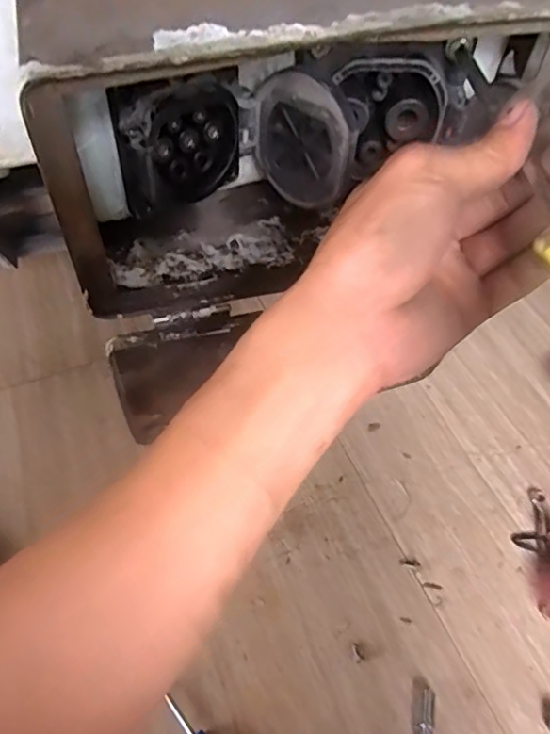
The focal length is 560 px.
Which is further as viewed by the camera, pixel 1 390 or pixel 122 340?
pixel 1 390

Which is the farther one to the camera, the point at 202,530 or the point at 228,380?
the point at 228,380

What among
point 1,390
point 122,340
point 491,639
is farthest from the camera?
point 1,390

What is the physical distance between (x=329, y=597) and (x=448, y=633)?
0.130 m

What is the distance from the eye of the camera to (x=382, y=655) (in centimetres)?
56.4

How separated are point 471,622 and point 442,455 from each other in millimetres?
212

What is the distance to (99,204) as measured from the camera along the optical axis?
0.345 meters

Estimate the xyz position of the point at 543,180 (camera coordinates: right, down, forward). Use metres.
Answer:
(0.108, -0.073, 0.251)

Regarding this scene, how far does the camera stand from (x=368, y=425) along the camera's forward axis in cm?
76.3

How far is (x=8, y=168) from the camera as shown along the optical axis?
0.438 metres

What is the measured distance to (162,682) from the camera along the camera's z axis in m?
0.202

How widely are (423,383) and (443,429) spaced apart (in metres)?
0.080

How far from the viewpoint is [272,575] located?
0.629 m

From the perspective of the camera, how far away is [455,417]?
2.547 feet

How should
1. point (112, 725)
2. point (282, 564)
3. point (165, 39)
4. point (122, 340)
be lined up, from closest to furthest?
point (112, 725)
point (165, 39)
point (122, 340)
point (282, 564)

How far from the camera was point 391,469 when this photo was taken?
0.717m

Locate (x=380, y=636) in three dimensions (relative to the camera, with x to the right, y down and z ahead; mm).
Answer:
(113, 291, 579)

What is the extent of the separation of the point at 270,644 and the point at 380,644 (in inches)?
4.62

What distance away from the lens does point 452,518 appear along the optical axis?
66.6 cm

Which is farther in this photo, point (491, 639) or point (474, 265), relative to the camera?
point (491, 639)

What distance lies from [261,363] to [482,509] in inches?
21.25

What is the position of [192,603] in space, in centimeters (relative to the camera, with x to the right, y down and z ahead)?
(-3.2, 9.2, 20.5)

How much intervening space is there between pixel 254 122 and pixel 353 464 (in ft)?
1.601
